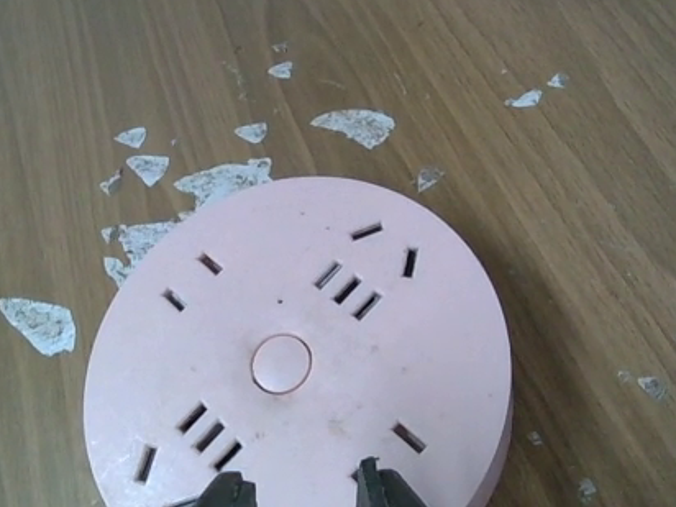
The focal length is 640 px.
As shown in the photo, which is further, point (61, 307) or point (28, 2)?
point (28, 2)

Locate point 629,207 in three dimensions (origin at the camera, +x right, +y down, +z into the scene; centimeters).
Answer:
(7.7, -1.2, 17.5)

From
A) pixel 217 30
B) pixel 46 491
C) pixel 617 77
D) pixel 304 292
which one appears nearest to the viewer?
pixel 304 292

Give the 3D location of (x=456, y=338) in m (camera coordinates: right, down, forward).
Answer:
(0.025, 0.018, 0.137)

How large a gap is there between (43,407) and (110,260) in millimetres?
50

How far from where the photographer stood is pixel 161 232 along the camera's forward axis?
0.206 m

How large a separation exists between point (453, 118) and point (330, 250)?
2.84 inches

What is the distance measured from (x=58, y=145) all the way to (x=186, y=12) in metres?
0.073

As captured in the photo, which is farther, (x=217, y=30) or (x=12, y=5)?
(x=12, y=5)

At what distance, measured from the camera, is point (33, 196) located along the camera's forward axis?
0.744 ft

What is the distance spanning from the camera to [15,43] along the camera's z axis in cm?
27.2

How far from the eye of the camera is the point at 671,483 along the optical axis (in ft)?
0.464

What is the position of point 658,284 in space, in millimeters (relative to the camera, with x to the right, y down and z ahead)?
(80, 8, 163)

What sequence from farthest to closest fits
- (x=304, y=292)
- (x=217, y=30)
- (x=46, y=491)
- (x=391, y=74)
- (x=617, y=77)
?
(x=217, y=30), (x=391, y=74), (x=617, y=77), (x=46, y=491), (x=304, y=292)

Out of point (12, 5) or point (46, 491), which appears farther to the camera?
point (12, 5)

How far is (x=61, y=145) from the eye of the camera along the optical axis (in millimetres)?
236

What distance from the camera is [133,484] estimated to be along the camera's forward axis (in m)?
0.137

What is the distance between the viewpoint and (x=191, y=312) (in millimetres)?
154

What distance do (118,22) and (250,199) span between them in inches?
5.59

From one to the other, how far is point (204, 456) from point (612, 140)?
0.457ft

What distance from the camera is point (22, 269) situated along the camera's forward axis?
212 millimetres

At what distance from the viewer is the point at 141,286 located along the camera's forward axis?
0.526 ft

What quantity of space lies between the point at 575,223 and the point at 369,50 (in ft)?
0.306
